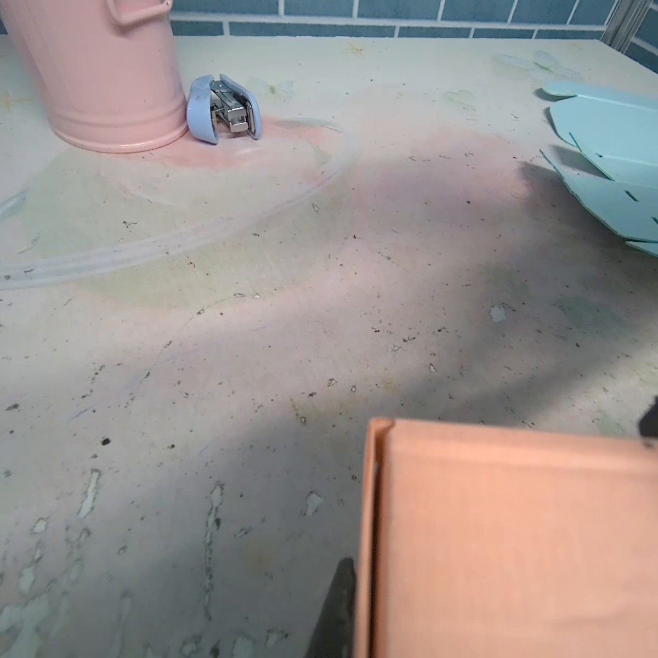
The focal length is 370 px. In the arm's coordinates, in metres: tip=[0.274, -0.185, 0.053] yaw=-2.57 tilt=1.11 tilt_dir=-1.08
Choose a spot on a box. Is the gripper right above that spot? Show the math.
Box: pixel (646, 577)
Going straight down, the gripper lands at: (340, 598)
Gap right in the image ≈ 0.031 m
Gap up in the image ≈ -0.008 m (measured in the arm's xy plane; from this camera angle, the point appears above the landing spot)
Image right, in the arm's axes = (cos(yaw), sin(yaw)) = (cos(-2.57), sin(-2.57)) = (-0.841, -0.541)
Image up, in the arm's axes = (-sin(yaw), cos(yaw)) = (0.541, -0.841)
Move = gap right · image right + gap up · image up = 0.031 · (-0.841, -0.541) + (-0.008) · (0.541, -0.841) = (-0.030, -0.010) m
Goal = tip + move = (0.274, -0.185) + (-0.030, -0.010) = (0.244, -0.195) m
Length of the move = √((-0.030)² + (-0.010)²) = 0.032 m
Lined up (within 0.02 m)? 0.032 ≥ 0.02, so no
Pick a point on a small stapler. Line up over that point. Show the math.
Small stapler: pixel (222, 99)
Going straight down, the gripper lands at: (340, 598)
Gap right in the image ≈ -0.102 m
Gap up in the image ≈ 0.290 m
Image right, in the arm's axes = (cos(yaw), sin(yaw)) = (cos(-2.57), sin(-2.57)) = (-0.841, -0.541)
Image up, in the arm's axes = (-sin(yaw), cos(yaw)) = (0.541, -0.841)
Move = gap right · image right + gap up · image up = -0.102 · (-0.841, -0.541) + 0.290 · (0.541, -0.841) = (0.243, -0.189) m
Goal = tip + move = (0.274, -0.185) + (0.243, -0.189) = (0.517, -0.374) m
Length of the move = √(0.243² + (-0.189)²) = 0.308 m
Lined up to begin with (within 0.02 m)? 0.308 ≥ 0.02, so no
